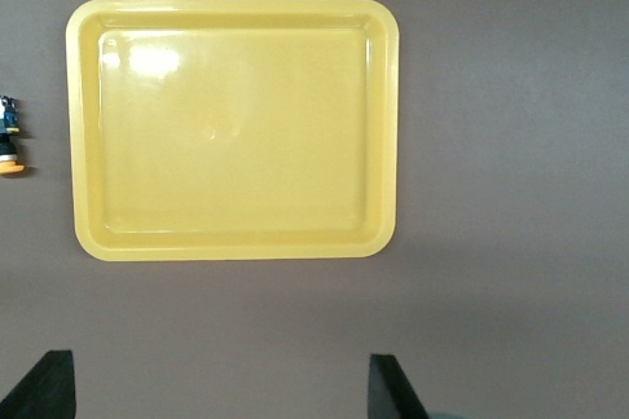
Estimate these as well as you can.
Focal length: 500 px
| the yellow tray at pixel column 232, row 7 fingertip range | 41 cm |
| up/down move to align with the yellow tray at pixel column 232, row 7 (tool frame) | up by 20 cm |
